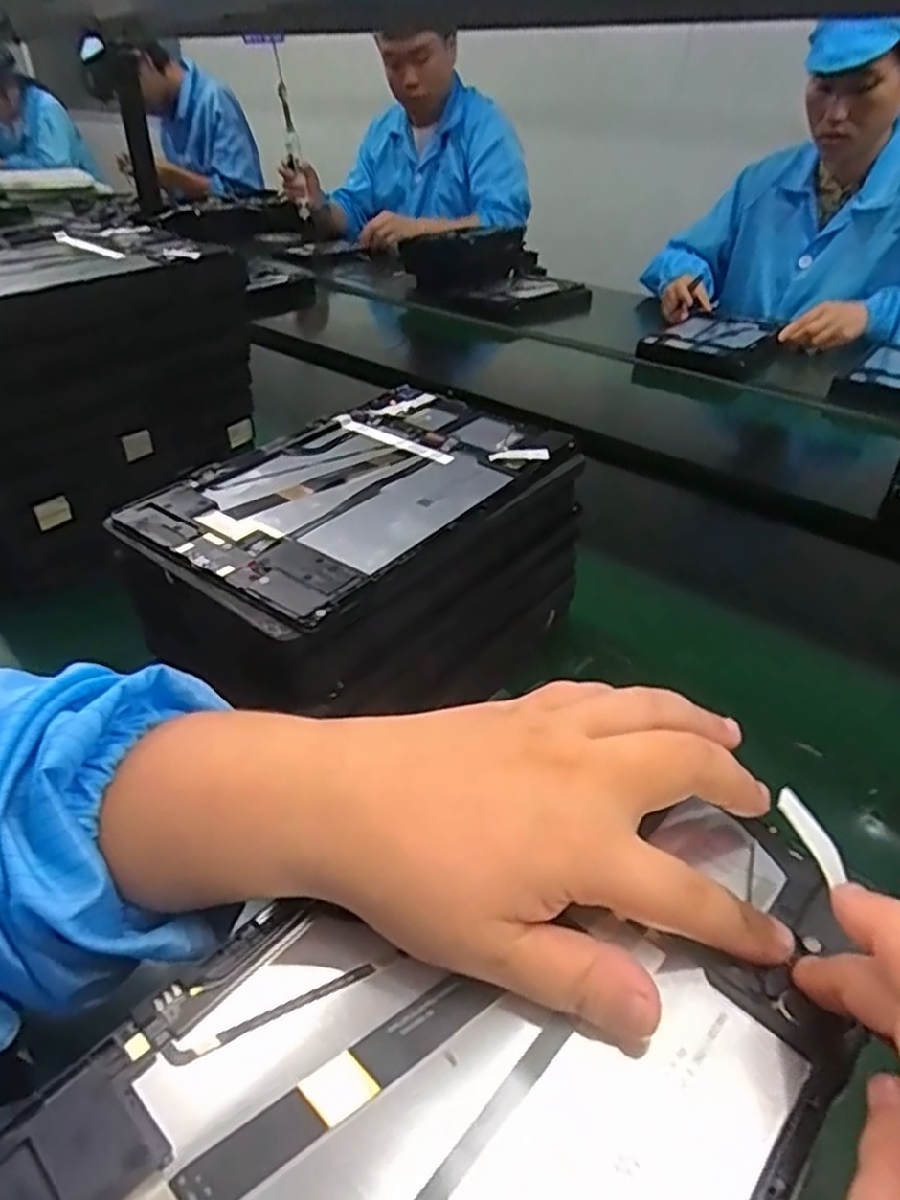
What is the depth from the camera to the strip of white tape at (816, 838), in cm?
19.0
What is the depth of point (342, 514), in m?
0.407
